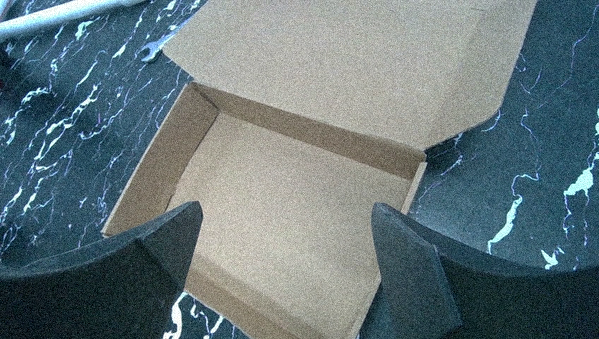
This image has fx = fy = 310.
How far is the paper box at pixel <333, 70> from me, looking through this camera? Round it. Looks like 30 centimetres.
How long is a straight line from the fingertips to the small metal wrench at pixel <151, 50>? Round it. The fingertips are 42 centimetres from the small metal wrench at pixel <151, 50>.
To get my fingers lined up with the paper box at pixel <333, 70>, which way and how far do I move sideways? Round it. Something like 4 centimetres to the right.
